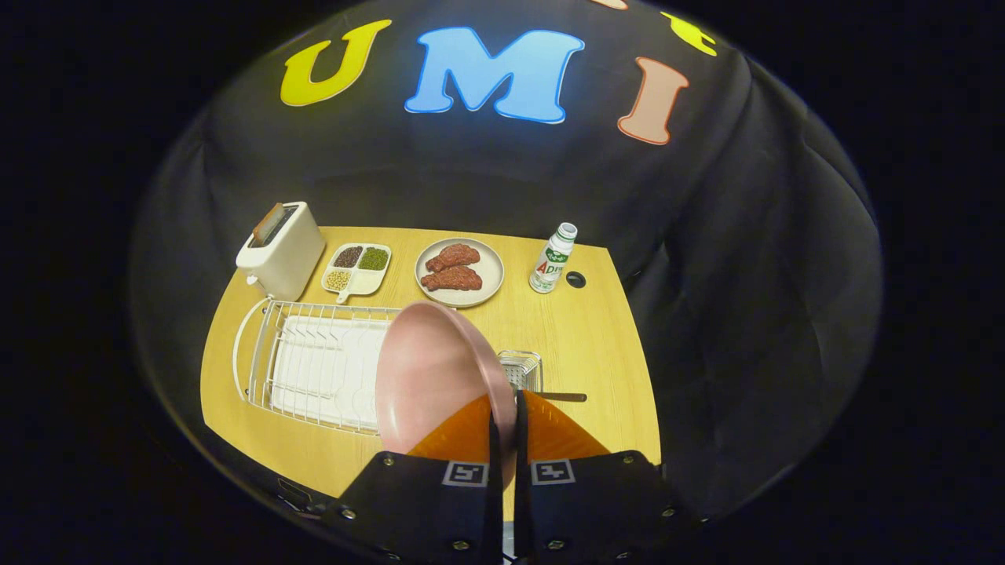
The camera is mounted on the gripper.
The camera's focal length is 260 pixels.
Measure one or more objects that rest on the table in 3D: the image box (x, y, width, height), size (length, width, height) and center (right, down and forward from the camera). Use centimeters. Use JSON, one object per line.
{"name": "white bottle", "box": [530, 222, 47, 71], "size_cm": [5.0, 4.3, 19.6], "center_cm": [9.6, -4.4, 52.6]}
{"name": "white round plate", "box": [415, 238, 90, 70], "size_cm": [19.8, 18.8, 2.4], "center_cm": [-9.3, -3.1, 59.1]}

